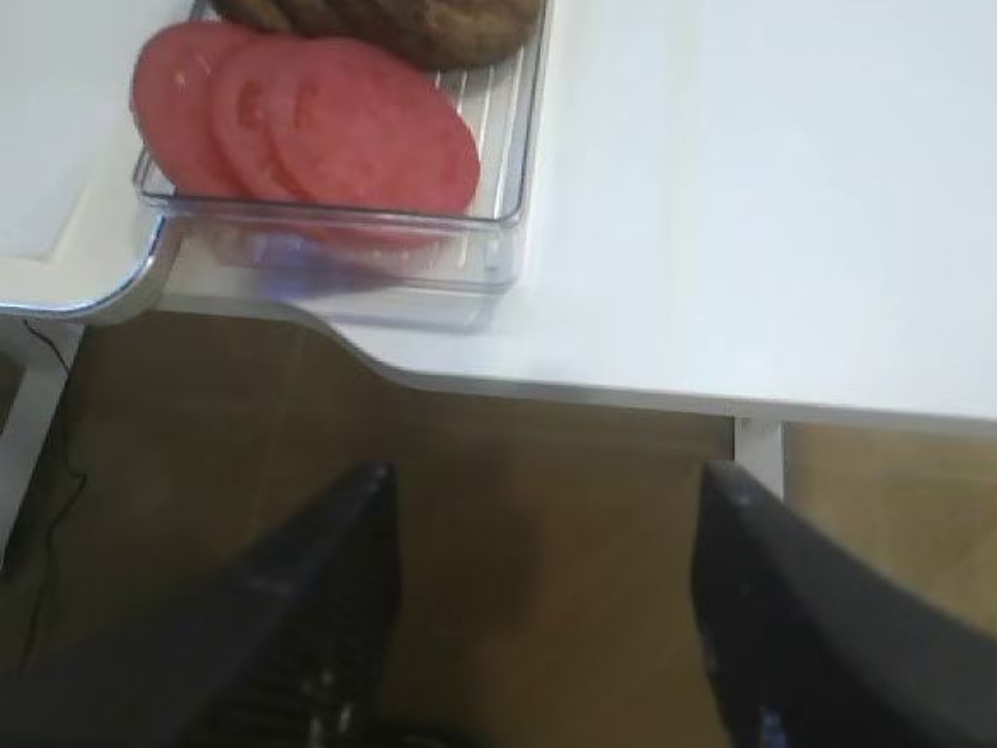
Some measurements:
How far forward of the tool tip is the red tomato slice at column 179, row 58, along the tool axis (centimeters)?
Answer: Approximately 19.8 centimeters
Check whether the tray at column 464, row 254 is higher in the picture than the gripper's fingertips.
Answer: Yes
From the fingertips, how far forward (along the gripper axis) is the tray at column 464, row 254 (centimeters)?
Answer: Approximately 20.7 centimeters
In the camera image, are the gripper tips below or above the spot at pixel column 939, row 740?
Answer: Above
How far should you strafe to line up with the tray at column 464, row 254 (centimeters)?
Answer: Left: 3.1 centimeters
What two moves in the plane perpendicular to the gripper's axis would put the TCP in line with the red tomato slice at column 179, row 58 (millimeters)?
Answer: Left: 124 millimeters, then up: 56 millimeters
